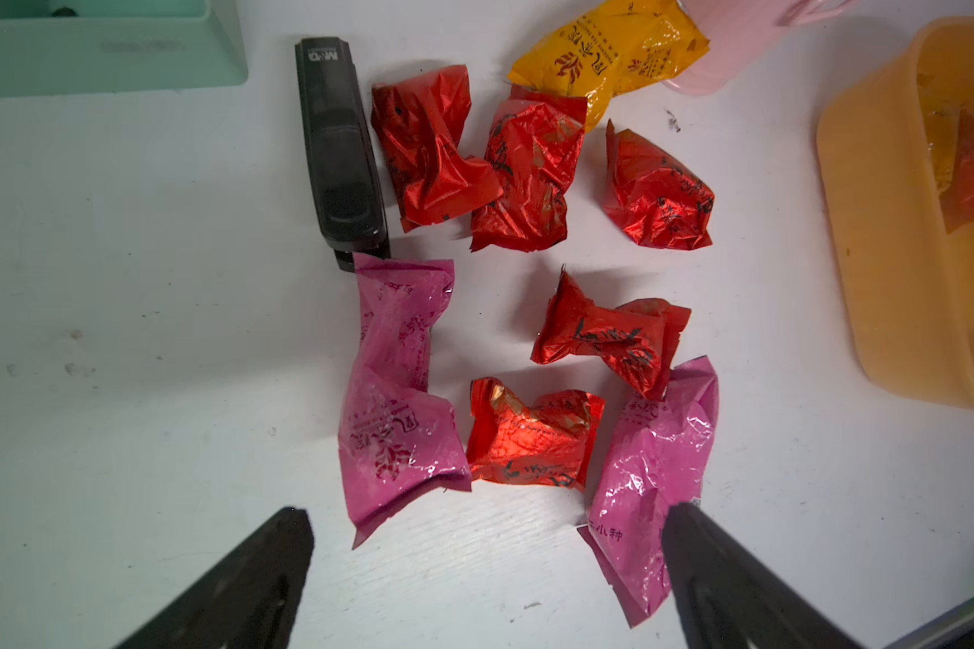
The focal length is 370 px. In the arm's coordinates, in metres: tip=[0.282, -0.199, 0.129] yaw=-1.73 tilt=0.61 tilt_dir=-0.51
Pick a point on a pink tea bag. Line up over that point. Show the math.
Pink tea bag: pixel (401, 446)
Where the gripper would land: (457, 455)
Error right in the image ~ -0.022 m
Error up in the image ~ 0.006 m
Image right, in the arm's axes = (cos(yaw), sin(yaw)) = (cos(-1.73), sin(-1.73)) = (-0.159, -0.987)
Image up, in the arm's axes = (-sin(yaw), cos(yaw)) = (0.987, -0.159)
Move = error right * image right + error up * image up = -0.022 * (-0.159, -0.987) + 0.006 * (0.987, -0.159) = (0.009, 0.021) m
Target = tip + move = (0.282, -0.199) + (0.009, 0.021) = (0.291, -0.178) m
Distance to move = sqrt(0.009**2 + 0.021**2) = 0.023 m
Lined up already (within 0.02 m)? 0.023 >= 0.02, so no
